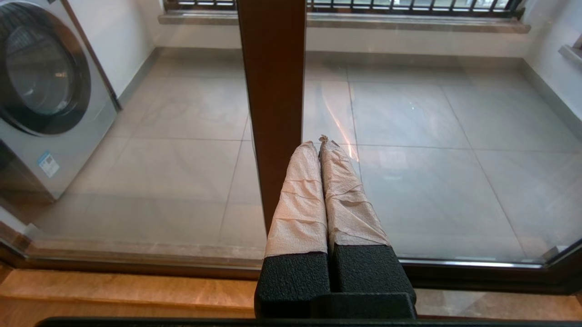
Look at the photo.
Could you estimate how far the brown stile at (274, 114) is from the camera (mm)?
About 431 millimetres.
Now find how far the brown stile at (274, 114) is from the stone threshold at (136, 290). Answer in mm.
About 818 millimetres.
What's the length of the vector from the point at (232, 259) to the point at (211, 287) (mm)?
About 114 millimetres.
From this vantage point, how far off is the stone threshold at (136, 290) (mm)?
About 927 millimetres.
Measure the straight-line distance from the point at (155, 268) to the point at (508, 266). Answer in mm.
About 1202 millimetres.
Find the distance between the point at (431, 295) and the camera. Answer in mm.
About 1062 millimetres.
